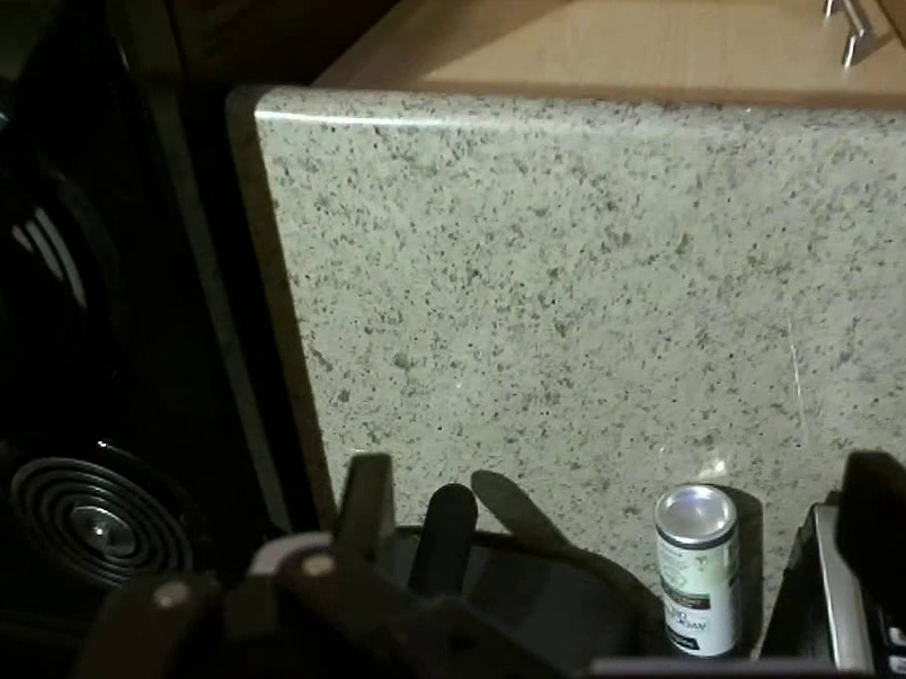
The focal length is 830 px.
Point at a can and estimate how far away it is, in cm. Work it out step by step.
Pixel: (699, 580)
Edges: (660, 573), (738, 567)
Span in pixels = √((738 − 660)² + (573 − 567)²) = 78 px
Actual span ≈ 5.1 cm
Depth = focal length × actual span / span in pixels = 830 × 5.1 / 78 = 54.3 cm
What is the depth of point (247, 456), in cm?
57.3
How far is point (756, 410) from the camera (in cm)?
51.1
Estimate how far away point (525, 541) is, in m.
0.629
